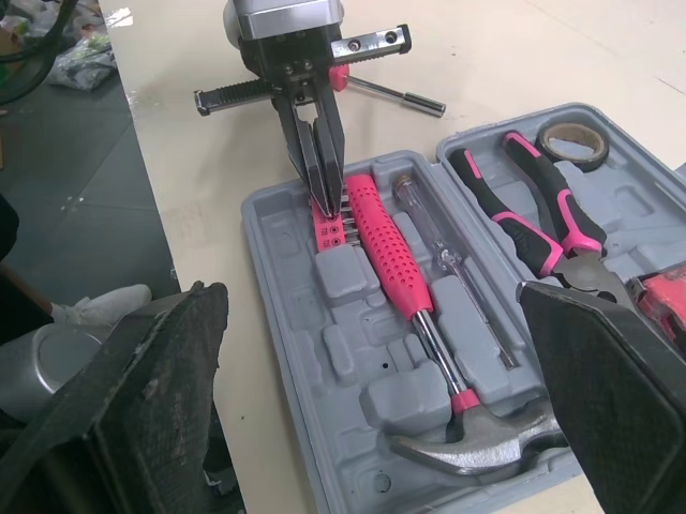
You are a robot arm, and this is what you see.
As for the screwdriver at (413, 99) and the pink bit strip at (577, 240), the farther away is the screwdriver.
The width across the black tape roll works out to 1.7 inches.
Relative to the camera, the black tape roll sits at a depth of 11.2 inches.
